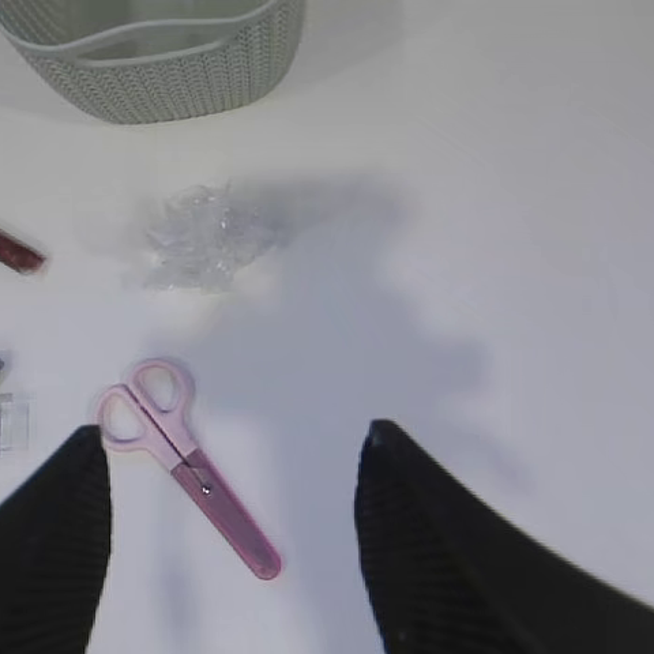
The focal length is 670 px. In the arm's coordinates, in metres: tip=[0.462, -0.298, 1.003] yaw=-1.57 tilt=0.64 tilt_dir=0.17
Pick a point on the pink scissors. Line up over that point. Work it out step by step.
Pink scissors: pixel (190, 468)
Where the gripper would land: (276, 440)
Error right in the image ≈ -0.043 m
Error up in the image ≈ -0.013 m
Image right, in the arm's axes = (cos(yaw), sin(yaw)) = (cos(-1.57), sin(-1.57)) = (0.001, -1.000)
Image up, in the arm's axes = (-sin(yaw), cos(yaw)) = (1.000, 0.001)
Move = error right × image right + error up × image up = -0.043 × (0.001, -1.000) + (-0.013) × (1.000, 0.001) = (-0.013, 0.043) m
Target = tip + move = (0.462, -0.298) + (-0.013, 0.043) = (0.449, -0.255) m
Length of the move = √((-0.013)² + 0.043²) = 0.045 m
Lined up already (within 0.02 m)? 0.045 ≥ 0.02, so no
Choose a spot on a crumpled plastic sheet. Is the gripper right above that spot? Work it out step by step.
Crumpled plastic sheet: pixel (199, 239)
Where the gripper would land: (276, 440)
Error right in the image ≈ -0.041 m
Error up in the image ≈ 0.110 m
Image right, in the arm's axes = (cos(yaw), sin(yaw)) = (cos(-1.57), sin(-1.57)) = (0.001, -1.000)
Image up, in the arm's axes = (-sin(yaw), cos(yaw)) = (1.000, 0.001)
Move = error right × image right + error up × image up = -0.041 × (0.001, -1.000) + 0.110 × (1.000, 0.001) = (0.110, 0.041) m
Target = tip + move = (0.462, -0.298) + (0.110, 0.041) = (0.572, -0.257) m
Length of the move = √(0.110² + 0.041²) = 0.117 m
Lined up (within 0.02 m)? 0.117 ≥ 0.02, so no
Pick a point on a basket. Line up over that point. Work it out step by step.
Basket: pixel (153, 61)
Where the gripper would land: (276, 440)
Error right in the image ≈ -0.052 m
Error up in the image ≈ 0.175 m
Image right, in the arm's axes = (cos(yaw), sin(yaw)) = (cos(-1.57), sin(-1.57)) = (0.001, -1.000)
Image up, in the arm's axes = (-sin(yaw), cos(yaw)) = (1.000, 0.001)
Move = error right × image right + error up × image up = -0.052 × (0.001, -1.000) + 0.175 × (1.000, 0.001) = (0.175, 0.052) m
Target = tip + move = (0.462, -0.298) + (0.175, 0.052) = (0.637, -0.246) m
Length of the move = √(0.175² + 0.052²) = 0.183 m
Lined up already (within 0.02 m)? 0.183 ≥ 0.02, so no
